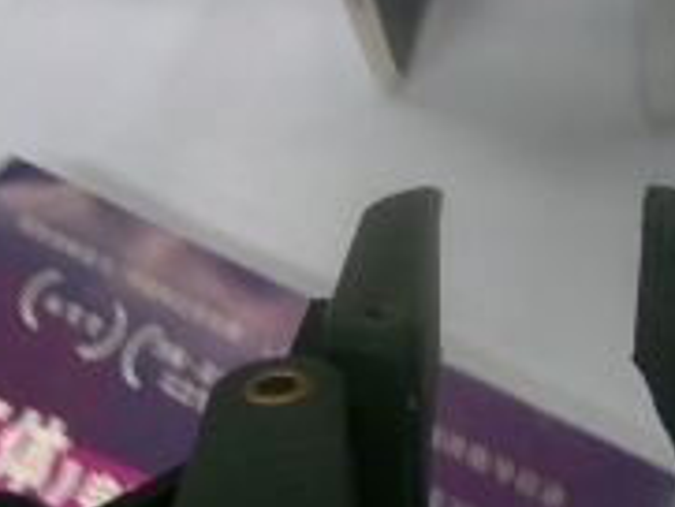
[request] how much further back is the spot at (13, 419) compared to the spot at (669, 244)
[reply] With the spot at (669, 244) set to zero depth, the spot at (13, 419) sits at 11.3 centimeters.
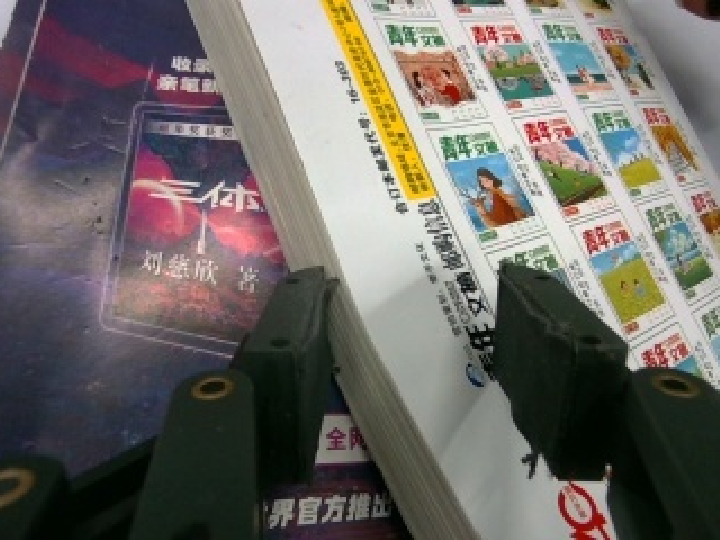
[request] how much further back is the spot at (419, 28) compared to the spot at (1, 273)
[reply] With the spot at (1, 273) set to zero depth, the spot at (419, 28) sits at 4.2 centimeters.
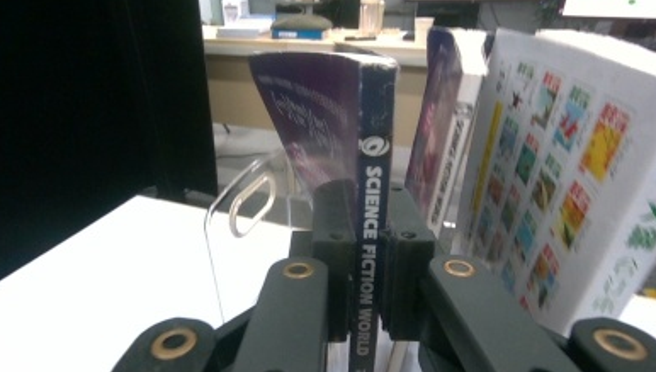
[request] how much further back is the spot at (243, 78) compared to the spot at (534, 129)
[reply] With the spot at (534, 129) set to zero depth, the spot at (243, 78) sits at 149.5 centimeters.
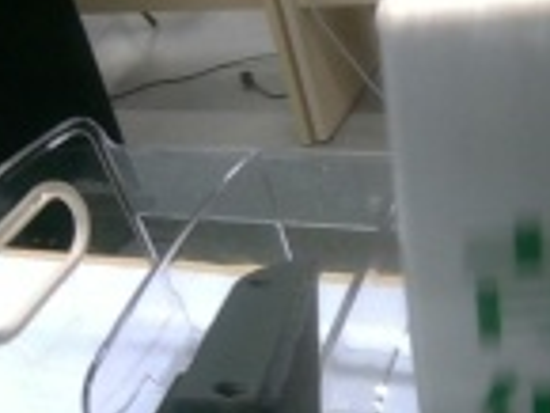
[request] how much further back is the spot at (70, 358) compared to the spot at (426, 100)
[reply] With the spot at (426, 100) set to zero depth, the spot at (70, 358) sits at 41.9 centimeters.
